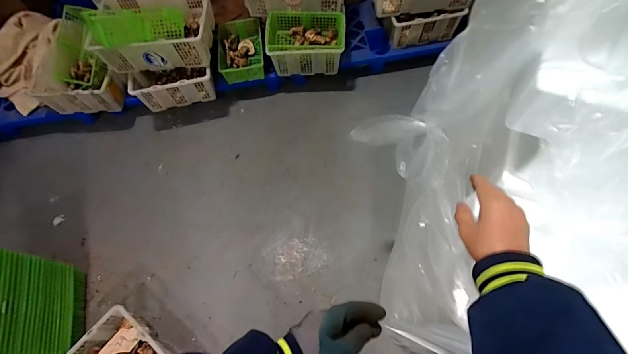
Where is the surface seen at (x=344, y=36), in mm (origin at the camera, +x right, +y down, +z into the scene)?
(134, -626, 1358)

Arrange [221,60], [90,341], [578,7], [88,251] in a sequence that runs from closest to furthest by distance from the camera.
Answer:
1. [578,7]
2. [90,341]
3. [88,251]
4. [221,60]

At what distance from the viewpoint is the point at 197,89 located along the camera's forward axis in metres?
1.419

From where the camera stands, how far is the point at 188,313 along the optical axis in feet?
3.861

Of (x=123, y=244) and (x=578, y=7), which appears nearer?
(x=578, y=7)

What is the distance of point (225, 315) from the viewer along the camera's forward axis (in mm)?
1146

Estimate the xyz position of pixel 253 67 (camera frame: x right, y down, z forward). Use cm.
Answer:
(-28.9, -52.4, 146.4)

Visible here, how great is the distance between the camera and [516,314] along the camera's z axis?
0.263 meters

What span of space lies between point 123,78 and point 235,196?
2.521ft

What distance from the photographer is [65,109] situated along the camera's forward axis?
1591 mm

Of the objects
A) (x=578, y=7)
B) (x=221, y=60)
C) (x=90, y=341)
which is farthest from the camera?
(x=221, y=60)

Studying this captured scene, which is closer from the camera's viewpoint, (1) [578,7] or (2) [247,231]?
(1) [578,7]

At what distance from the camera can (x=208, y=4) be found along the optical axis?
1.346m

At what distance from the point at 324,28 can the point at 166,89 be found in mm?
781

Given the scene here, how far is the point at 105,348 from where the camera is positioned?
3.343 feet

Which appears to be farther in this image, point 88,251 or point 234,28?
point 234,28

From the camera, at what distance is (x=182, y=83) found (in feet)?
4.415

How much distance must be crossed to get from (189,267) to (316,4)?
1262 mm

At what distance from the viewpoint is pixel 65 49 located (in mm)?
1475

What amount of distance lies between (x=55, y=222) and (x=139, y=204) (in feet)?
1.167

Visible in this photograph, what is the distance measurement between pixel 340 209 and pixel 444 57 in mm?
914

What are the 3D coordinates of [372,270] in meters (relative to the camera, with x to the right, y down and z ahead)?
(0.232, 0.371, 1.212)

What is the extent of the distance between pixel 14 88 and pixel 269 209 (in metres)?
1.663
